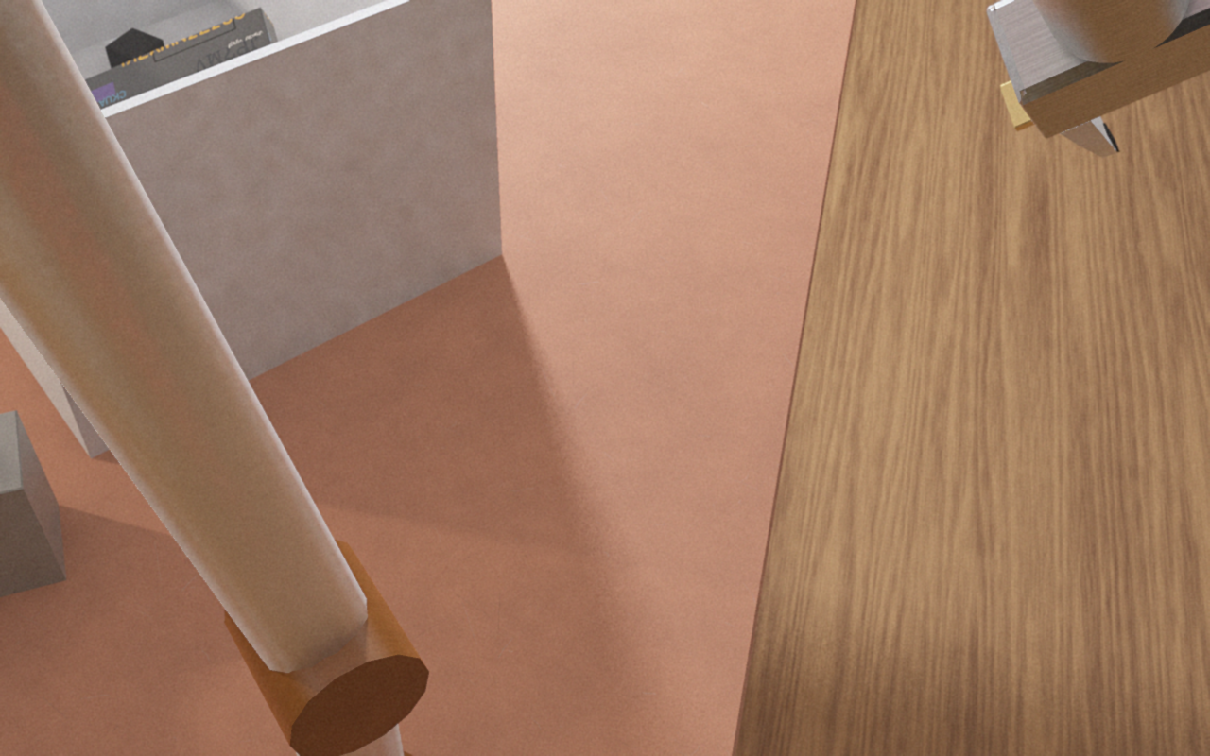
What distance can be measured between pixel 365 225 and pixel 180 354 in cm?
49.1

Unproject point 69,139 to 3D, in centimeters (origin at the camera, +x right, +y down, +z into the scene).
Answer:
(-11.9, -5.3, 30.3)

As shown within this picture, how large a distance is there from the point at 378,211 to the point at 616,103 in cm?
28.9

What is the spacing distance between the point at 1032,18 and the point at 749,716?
110.7 centimetres

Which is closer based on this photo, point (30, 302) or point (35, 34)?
point (35, 34)

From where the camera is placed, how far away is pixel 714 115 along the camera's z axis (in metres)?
1.056

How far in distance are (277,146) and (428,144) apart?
106mm

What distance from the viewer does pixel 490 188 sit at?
89.5 cm

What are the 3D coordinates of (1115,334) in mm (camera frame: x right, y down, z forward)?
(719, -62, 1926)

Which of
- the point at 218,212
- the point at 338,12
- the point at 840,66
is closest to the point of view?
the point at 218,212

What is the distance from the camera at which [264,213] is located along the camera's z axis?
2.575 ft

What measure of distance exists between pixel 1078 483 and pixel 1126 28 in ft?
4.448

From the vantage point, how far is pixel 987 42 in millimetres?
2405

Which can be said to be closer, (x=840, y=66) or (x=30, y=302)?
(x=30, y=302)

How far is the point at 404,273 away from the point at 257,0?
32.8 cm

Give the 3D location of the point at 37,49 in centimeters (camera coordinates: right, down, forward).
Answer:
(-12.0, -7.0, 29.0)

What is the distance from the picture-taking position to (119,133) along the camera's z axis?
692mm

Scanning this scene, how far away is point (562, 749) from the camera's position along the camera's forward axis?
69.6 cm

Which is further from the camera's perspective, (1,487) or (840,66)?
(840,66)

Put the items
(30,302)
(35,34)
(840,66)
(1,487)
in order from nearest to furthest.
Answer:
(35,34) < (30,302) < (1,487) < (840,66)

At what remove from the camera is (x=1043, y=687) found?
60.75 inches

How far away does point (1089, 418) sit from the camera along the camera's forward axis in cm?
181.8

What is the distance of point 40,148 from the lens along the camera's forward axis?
298 mm
